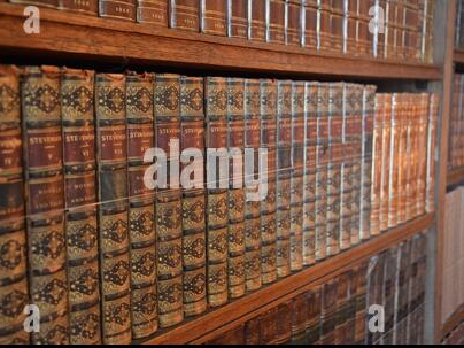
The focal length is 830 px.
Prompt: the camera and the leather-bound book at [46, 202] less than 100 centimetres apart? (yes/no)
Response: yes

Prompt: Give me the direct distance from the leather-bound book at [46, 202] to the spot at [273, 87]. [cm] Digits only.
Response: 28.6

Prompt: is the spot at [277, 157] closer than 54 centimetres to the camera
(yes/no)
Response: no

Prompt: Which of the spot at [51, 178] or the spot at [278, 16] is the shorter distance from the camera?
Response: spot at [51, 178]

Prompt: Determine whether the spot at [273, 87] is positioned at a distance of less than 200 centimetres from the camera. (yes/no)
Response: yes

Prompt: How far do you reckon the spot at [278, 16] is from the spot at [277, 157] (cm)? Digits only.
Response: 14.0

